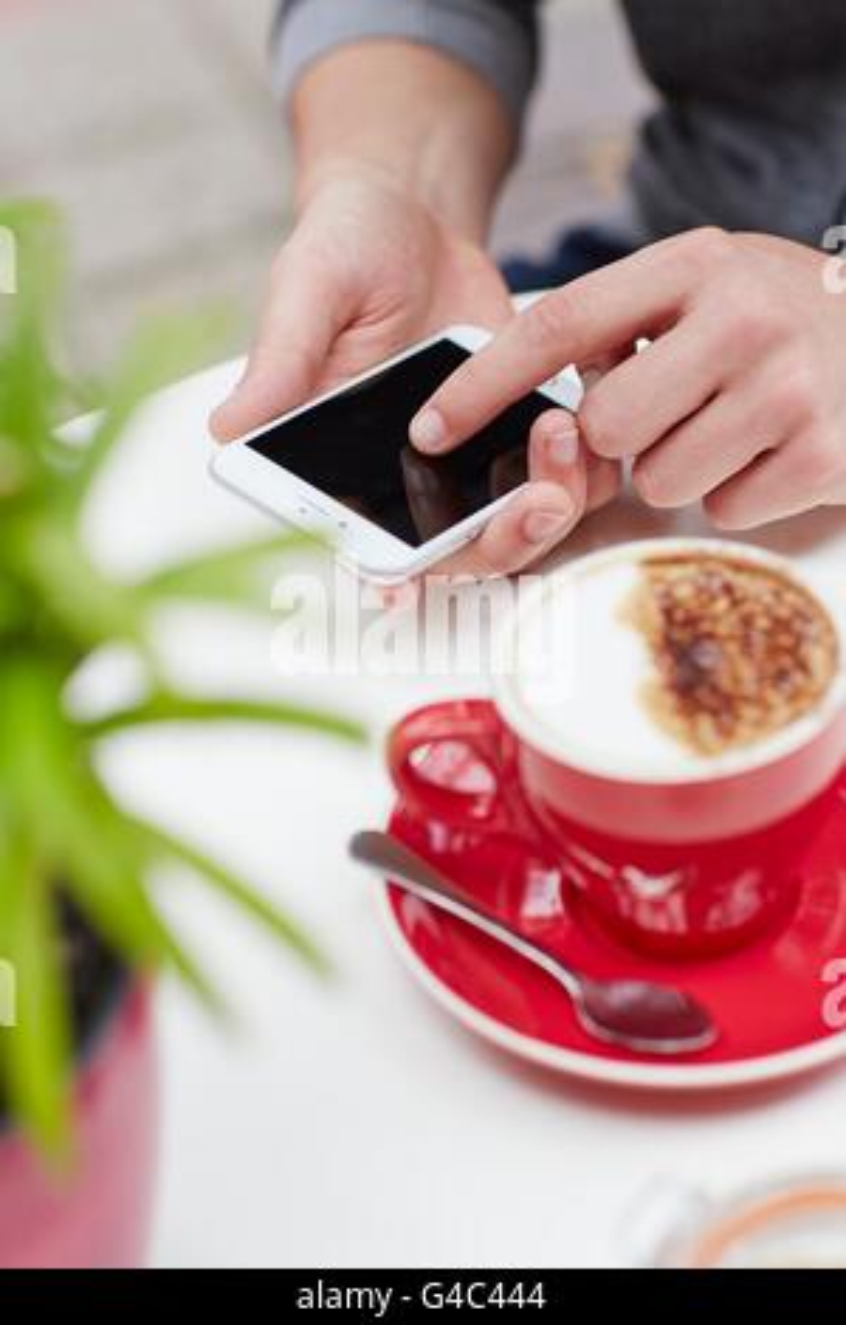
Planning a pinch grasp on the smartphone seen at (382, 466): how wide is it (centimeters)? 7.4 centimeters
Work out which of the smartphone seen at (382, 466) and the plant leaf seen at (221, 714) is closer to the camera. the plant leaf
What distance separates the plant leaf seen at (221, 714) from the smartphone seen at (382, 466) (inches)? 13.4 inches
